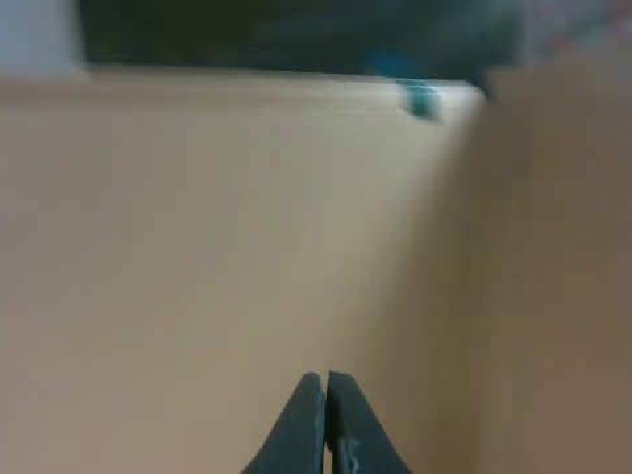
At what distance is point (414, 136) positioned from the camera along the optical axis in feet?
1.83

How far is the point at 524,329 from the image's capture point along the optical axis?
615 millimetres

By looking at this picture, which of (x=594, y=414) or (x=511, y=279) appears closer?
(x=594, y=414)

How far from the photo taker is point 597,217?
49.3 centimetres

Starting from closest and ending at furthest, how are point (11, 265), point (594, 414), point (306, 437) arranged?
point (306, 437) → point (11, 265) → point (594, 414)

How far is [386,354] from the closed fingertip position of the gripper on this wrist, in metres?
0.50

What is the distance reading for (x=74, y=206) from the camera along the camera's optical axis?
40.8cm

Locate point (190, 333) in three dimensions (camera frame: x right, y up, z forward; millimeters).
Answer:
(-139, -107, 478)

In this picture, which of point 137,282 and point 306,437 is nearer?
point 306,437

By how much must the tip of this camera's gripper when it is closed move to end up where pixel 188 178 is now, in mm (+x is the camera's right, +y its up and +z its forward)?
(-136, 97, 359)

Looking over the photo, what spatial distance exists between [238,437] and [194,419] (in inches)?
2.42

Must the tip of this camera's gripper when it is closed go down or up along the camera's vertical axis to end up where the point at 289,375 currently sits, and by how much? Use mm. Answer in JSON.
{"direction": "down", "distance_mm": 136}

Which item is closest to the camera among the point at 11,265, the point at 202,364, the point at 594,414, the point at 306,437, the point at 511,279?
the point at 306,437

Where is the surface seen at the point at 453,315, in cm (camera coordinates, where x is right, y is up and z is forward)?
(19.8, -11.2, 60.7)

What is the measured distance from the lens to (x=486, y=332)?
0.63 meters

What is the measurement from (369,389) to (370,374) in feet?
0.06

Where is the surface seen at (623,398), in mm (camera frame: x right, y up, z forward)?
(363, -190, 488)

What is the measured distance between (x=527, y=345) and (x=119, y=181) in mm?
577

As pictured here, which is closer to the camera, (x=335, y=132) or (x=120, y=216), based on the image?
(x=120, y=216)

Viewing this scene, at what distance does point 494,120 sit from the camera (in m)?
0.61

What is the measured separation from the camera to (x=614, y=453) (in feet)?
1.67

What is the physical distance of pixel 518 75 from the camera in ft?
1.92

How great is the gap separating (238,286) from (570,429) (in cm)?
48.2

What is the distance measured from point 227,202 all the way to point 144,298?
0.13m

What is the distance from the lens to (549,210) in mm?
555

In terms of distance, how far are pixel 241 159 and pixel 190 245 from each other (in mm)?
109

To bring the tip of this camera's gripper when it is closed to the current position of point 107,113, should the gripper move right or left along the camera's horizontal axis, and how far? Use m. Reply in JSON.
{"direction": "left", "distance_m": 0.189}
